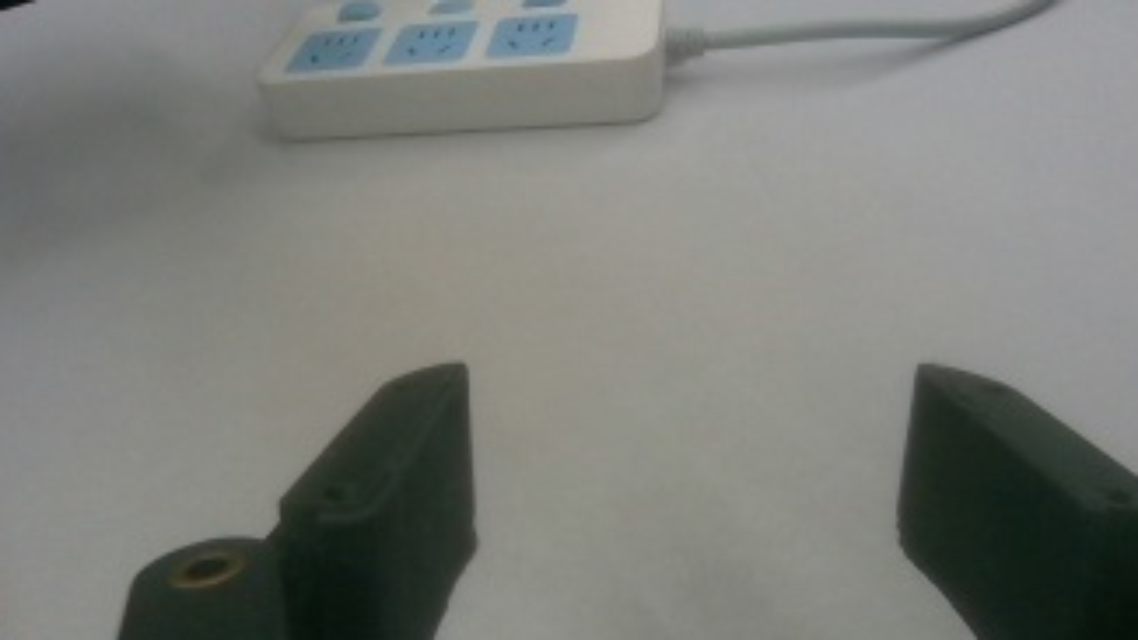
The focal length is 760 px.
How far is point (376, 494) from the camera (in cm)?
6.9
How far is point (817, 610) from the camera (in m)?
0.172
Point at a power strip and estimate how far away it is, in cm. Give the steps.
Position in the image: (537, 57)
Edge pixels: (259, 72), (661, 49)
Size in pixels = √((661 − 259)² + (72 − 49)²) = 403 px
Real size ≈ 16.2 cm
Distance = focal length × real size / size in pixels = 760 × 16.2 / 403 = 30.6 cm
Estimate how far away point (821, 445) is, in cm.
19.9
